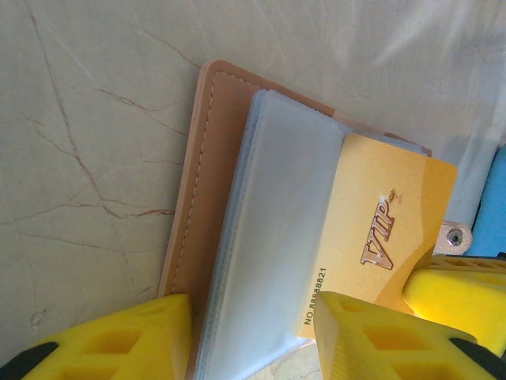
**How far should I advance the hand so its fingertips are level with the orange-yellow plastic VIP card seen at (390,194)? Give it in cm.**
about 4.1 cm

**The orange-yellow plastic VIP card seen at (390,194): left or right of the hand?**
right

